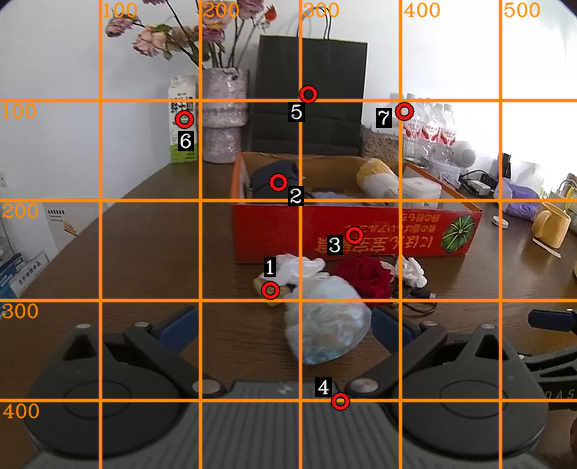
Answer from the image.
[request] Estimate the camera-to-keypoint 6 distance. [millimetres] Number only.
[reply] 597
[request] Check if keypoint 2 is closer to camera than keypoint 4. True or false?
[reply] False.
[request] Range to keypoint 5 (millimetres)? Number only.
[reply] 552
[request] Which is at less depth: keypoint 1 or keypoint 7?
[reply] keypoint 1
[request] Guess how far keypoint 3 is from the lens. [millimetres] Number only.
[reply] 285
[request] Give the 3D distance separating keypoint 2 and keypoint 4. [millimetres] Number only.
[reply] 312
